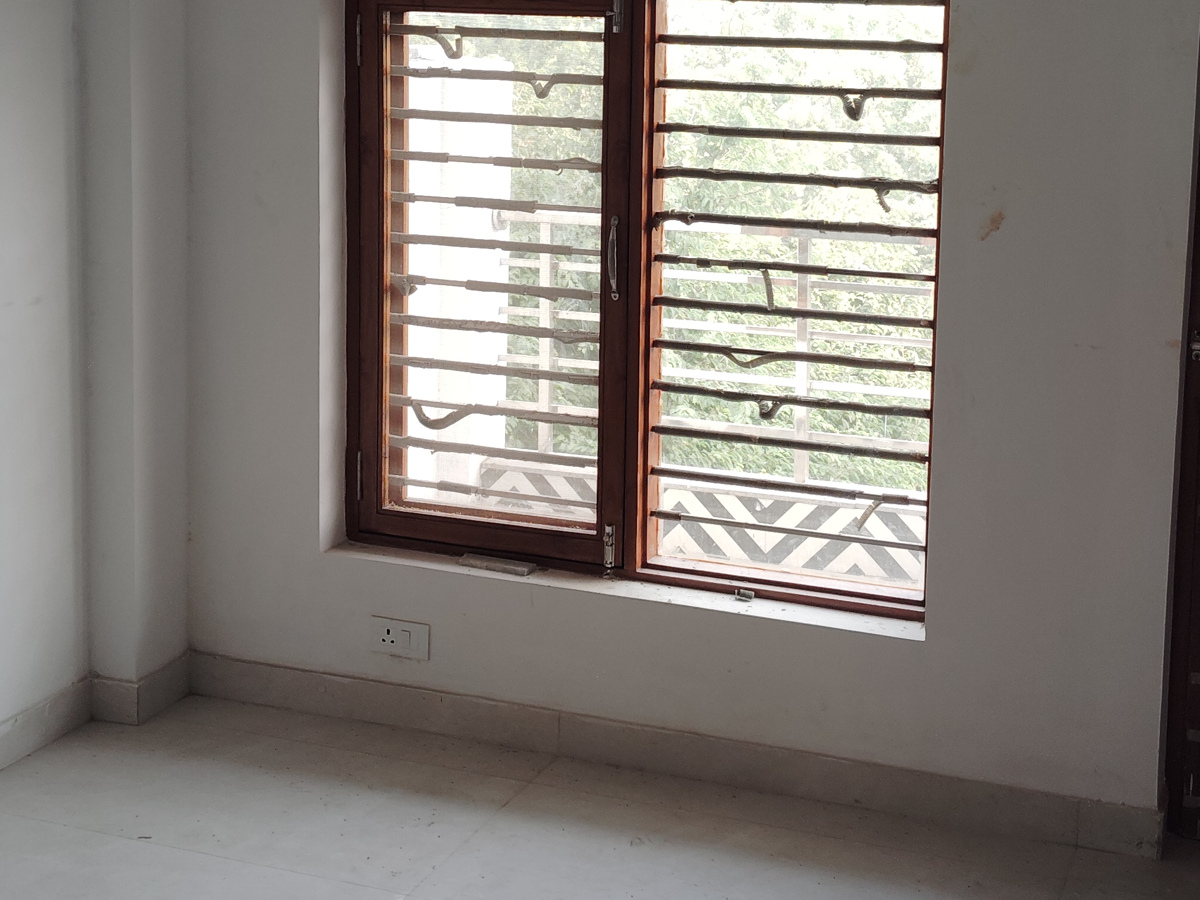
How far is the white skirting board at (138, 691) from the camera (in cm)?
485.6
